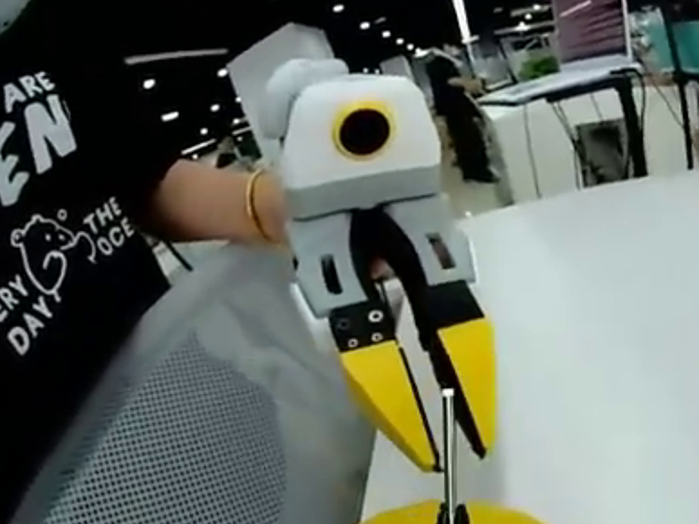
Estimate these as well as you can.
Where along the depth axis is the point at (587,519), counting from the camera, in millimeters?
approximately 125 mm
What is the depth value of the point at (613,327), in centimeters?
approximately 23.2 cm
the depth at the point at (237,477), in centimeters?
approximately 21.7 cm
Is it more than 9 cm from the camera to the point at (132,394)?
yes
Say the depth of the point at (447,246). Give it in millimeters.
approximately 165 mm
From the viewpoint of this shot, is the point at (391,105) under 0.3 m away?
yes
